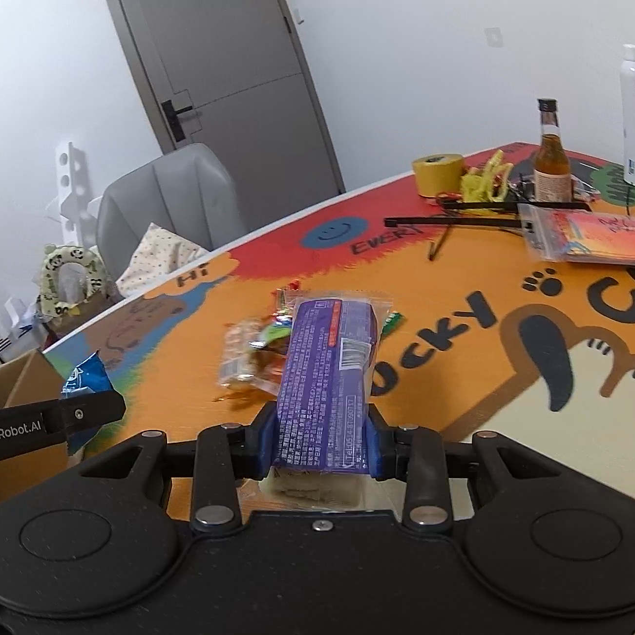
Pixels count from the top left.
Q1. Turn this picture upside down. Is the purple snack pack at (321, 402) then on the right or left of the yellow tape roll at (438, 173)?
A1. right

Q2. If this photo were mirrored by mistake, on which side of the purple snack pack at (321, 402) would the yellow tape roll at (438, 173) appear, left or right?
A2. left

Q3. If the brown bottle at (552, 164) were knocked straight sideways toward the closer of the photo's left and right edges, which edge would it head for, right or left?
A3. right

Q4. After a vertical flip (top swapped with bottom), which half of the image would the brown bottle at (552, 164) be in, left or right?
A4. right

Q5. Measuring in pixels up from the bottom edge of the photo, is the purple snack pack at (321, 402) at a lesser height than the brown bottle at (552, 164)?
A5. yes

